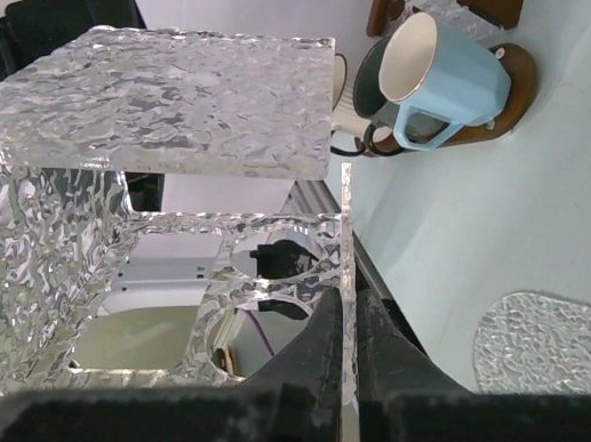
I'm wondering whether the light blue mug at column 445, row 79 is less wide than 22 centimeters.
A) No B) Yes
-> B) Yes
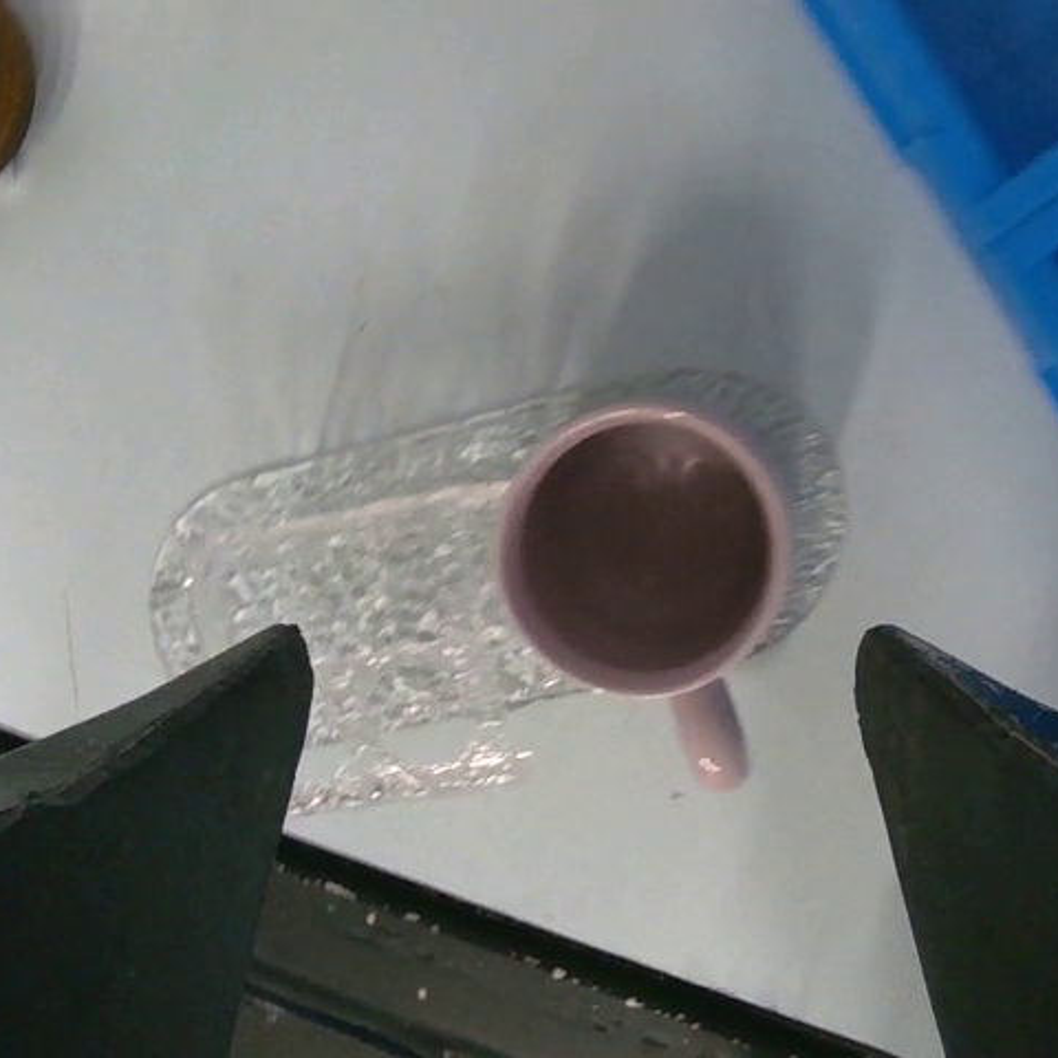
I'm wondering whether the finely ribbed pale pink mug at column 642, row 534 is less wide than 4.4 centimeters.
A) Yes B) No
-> B) No
